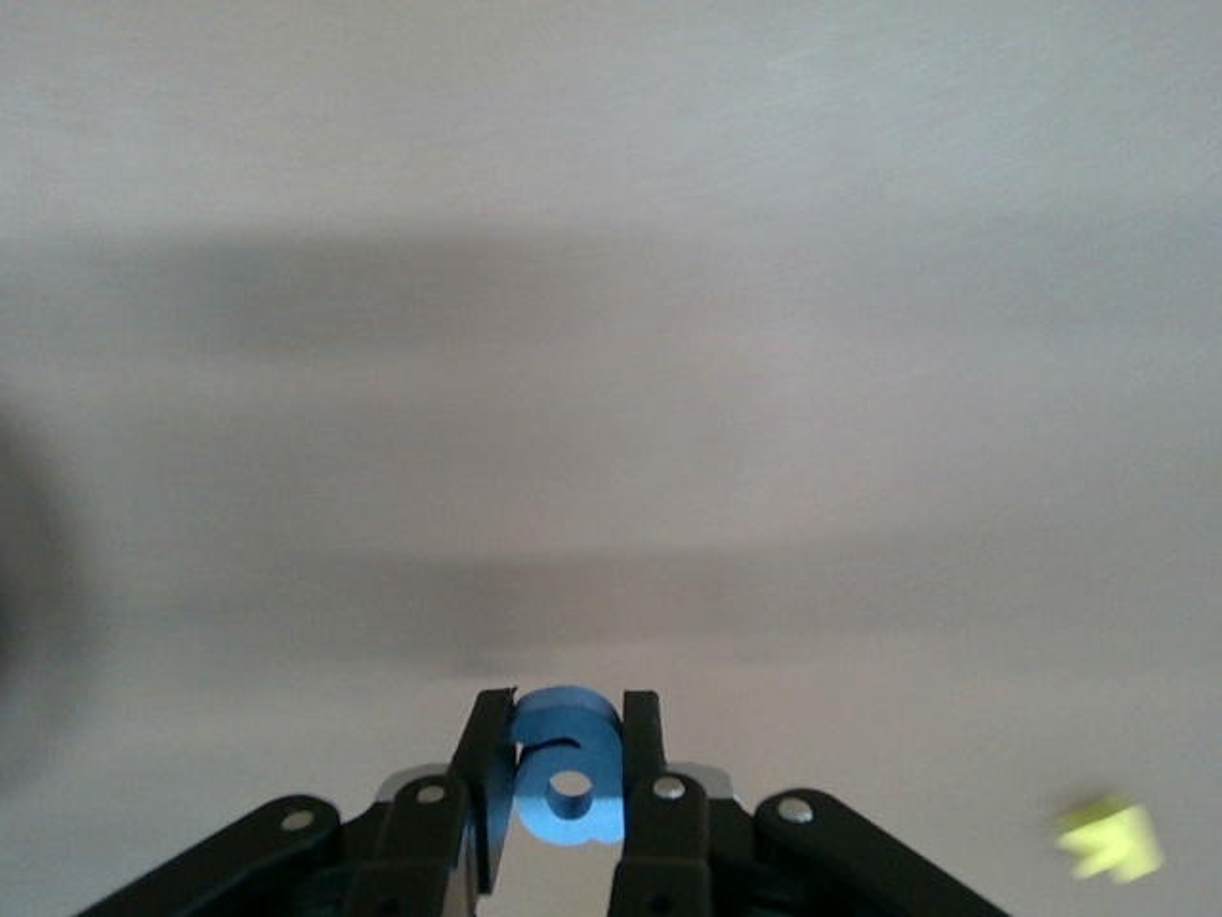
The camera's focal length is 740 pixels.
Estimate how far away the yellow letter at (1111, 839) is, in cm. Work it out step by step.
True size: about 3.1 cm
Edges: (1070, 855), (1152, 824)
Size in pixels = sqrt((1152 - 1070)^2 + (855 - 824)^2) = 88 px
Depth = focal length * true size / size in pixels = 740 * 3.1 / 88 = 26.1 cm
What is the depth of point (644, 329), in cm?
20.2
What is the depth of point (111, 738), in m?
0.235
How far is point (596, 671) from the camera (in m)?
0.236
